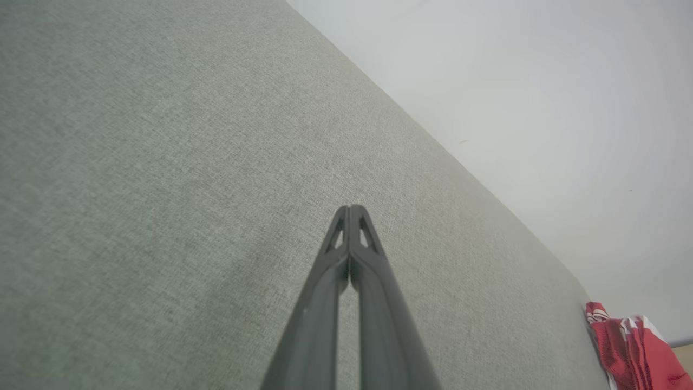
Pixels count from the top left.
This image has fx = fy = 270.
<question>Find the garment. Give the pixel, then the depth in inches. Answer 'None' if you can't see it.</question>
<answer>(631, 346), 13.6 inches</answer>
